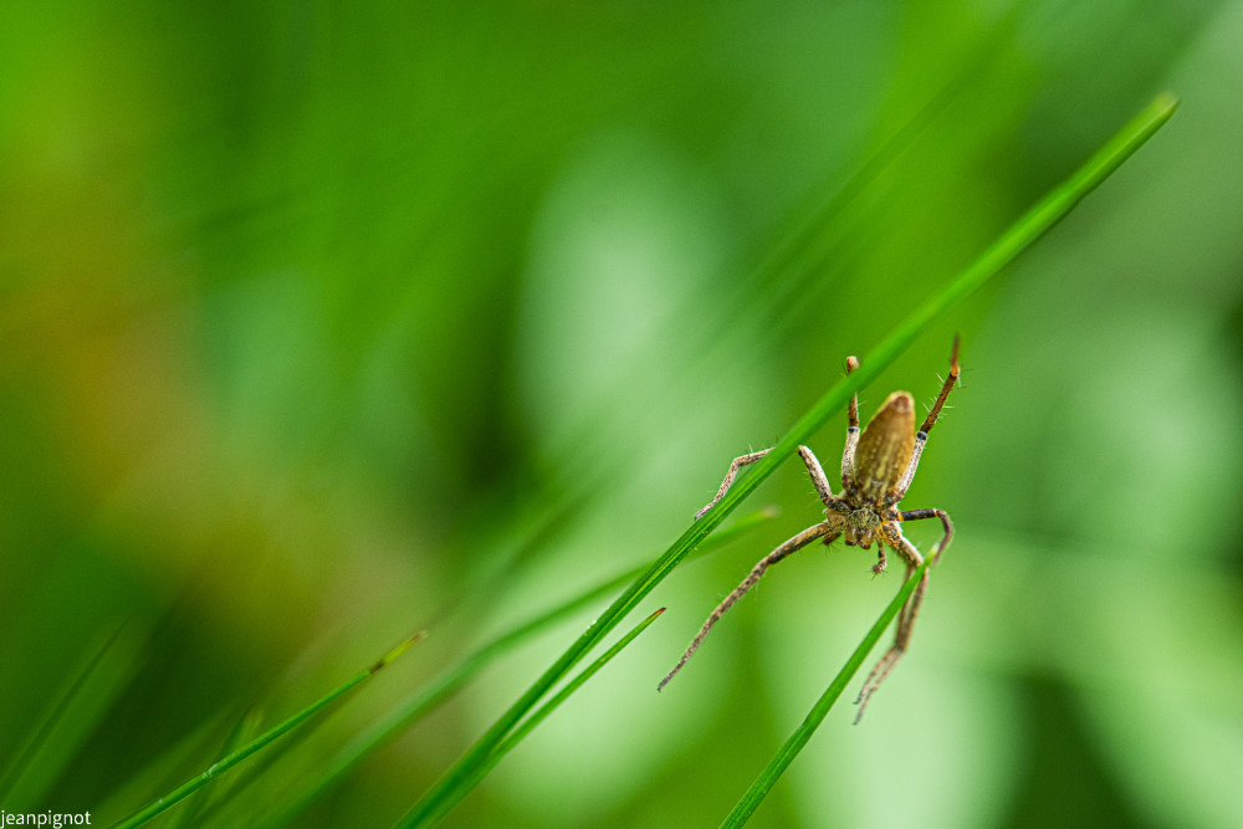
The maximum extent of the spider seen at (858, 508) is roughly 2.7 centimeters.
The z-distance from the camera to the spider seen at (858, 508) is 7.7 centimeters.
